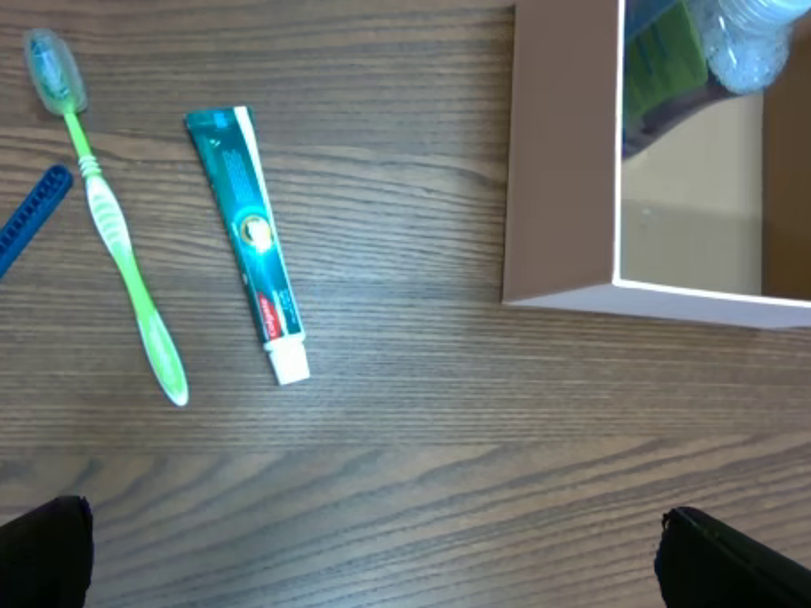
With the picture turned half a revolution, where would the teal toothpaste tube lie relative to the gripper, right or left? right
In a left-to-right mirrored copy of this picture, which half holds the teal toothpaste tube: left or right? right
